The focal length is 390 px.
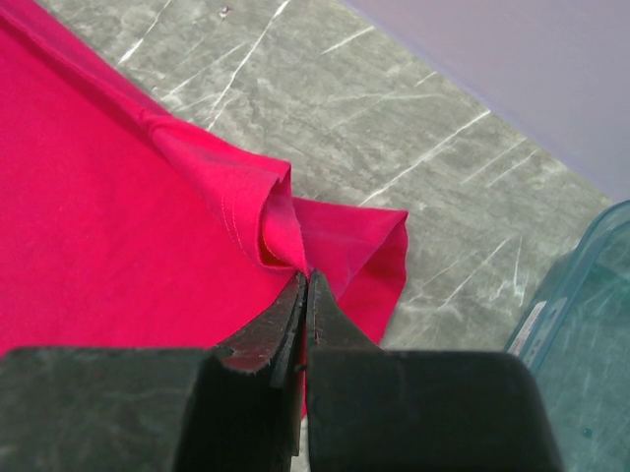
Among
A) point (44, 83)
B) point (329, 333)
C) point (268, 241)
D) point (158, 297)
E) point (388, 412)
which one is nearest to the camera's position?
point (388, 412)

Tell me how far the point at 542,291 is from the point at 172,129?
33.6 cm

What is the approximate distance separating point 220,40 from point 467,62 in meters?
0.249

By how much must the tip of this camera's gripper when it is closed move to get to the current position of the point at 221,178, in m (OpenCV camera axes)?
(-0.048, -0.048, 0.056)

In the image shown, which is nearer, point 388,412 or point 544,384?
point 388,412

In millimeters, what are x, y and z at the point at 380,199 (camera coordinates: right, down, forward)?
(54, -33, 365)

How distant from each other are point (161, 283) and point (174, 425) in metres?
0.320

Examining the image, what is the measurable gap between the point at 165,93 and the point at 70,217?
14.2 cm

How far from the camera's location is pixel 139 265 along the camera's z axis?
0.326 metres

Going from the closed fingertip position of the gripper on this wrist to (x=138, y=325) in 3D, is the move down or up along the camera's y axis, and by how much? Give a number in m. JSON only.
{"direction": "down", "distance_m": 0.057}

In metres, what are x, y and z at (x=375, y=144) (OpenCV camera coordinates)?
(0.051, -0.087, 0.377)

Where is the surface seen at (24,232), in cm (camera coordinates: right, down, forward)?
(-25.2, -0.1, 32.3)

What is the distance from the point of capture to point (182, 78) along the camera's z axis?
371mm

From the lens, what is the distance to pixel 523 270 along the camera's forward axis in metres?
0.364

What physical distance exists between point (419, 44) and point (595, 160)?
21.2cm

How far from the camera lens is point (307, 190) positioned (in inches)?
14.15

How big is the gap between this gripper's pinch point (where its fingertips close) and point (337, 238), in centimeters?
16.3

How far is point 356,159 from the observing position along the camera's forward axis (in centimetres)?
37.1

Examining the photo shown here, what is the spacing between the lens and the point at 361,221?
328 millimetres

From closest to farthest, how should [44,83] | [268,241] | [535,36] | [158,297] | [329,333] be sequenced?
[329,333] → [268,241] → [158,297] → [44,83] → [535,36]

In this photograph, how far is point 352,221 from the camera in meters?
0.327

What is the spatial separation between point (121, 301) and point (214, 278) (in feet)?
0.255

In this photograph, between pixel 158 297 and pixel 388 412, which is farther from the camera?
pixel 158 297

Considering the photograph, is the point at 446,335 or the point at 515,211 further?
the point at 515,211

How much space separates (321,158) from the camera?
1.206ft

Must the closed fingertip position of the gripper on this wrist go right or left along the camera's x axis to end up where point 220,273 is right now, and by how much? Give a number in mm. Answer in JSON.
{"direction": "left", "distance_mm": 81}

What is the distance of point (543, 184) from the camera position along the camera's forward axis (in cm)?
38.6
